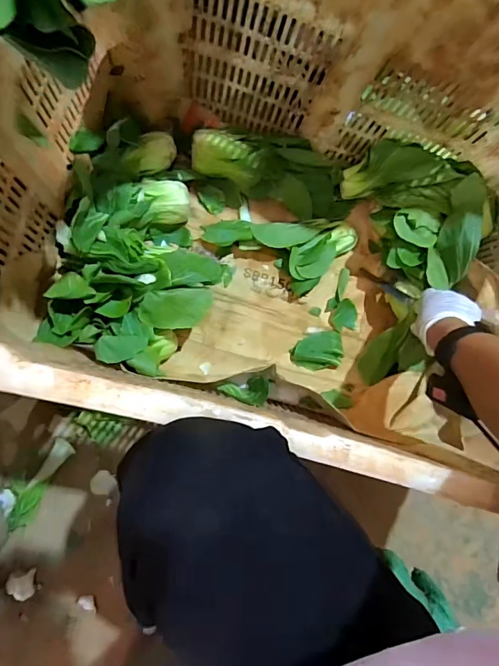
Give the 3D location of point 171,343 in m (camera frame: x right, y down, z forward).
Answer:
(-0.111, 0.015, 0.605)

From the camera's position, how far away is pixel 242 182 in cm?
64.7

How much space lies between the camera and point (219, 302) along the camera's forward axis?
0.66 metres

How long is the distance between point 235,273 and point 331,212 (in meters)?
0.19

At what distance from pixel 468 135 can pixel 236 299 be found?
0.38 metres

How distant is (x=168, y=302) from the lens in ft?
1.81

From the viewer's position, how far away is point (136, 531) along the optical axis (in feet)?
0.93

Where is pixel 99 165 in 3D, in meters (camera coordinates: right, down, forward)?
(-0.208, -0.232, 0.589)

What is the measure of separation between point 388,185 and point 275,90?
21.7 centimetres

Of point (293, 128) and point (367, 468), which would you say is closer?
point (367, 468)

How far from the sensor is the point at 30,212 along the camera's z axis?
19.37 inches

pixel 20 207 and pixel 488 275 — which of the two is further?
pixel 488 275

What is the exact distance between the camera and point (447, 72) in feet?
1.52

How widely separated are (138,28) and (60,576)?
0.73 m

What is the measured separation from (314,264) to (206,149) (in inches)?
9.21

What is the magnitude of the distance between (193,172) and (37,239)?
0.25m

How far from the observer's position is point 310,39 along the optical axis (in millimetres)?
479

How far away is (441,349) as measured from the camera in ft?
1.59

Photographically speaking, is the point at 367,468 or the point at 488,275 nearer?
the point at 367,468

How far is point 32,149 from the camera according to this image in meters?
0.46

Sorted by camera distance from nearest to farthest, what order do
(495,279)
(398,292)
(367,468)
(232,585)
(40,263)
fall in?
(232,585), (367,468), (40,263), (495,279), (398,292)

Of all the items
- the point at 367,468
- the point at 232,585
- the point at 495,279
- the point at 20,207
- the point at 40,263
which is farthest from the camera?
the point at 495,279

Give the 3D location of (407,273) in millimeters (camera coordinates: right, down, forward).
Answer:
(243, -91, 655)
